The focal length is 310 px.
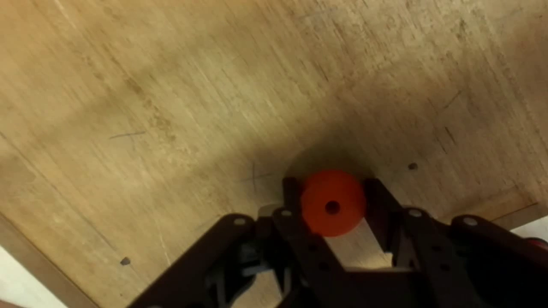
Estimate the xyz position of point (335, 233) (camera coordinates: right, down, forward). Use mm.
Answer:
(30, 40, 159)

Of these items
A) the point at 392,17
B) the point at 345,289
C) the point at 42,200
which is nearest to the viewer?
the point at 345,289

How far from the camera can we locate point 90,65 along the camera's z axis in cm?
15.0

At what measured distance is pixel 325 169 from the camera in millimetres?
165

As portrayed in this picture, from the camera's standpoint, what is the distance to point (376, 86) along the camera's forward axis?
0.154 m

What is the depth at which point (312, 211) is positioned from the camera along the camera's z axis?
156mm

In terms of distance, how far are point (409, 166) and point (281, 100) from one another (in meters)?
0.076

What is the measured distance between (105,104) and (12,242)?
3.74 inches

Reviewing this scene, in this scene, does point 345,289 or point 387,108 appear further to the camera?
point 387,108

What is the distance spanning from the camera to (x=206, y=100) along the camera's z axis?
0.155m

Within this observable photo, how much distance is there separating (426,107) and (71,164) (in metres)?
0.185

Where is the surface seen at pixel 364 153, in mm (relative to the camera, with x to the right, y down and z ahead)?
(46, -1, 164)

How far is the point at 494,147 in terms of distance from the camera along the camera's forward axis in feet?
0.535

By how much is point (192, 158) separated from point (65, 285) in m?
0.109

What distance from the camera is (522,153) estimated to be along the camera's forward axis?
6.46 inches

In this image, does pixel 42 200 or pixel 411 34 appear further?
pixel 42 200

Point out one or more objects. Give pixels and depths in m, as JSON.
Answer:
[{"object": "small orange round block", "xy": [332, 226], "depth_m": 0.158}]

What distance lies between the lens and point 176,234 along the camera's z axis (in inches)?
6.98
